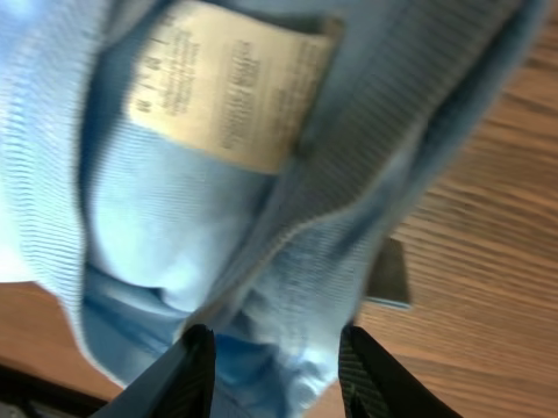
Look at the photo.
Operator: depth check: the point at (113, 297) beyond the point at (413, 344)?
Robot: No
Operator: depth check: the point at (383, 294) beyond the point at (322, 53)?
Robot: Yes
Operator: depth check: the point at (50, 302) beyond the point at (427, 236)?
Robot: Yes
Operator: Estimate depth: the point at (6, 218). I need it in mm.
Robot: 95
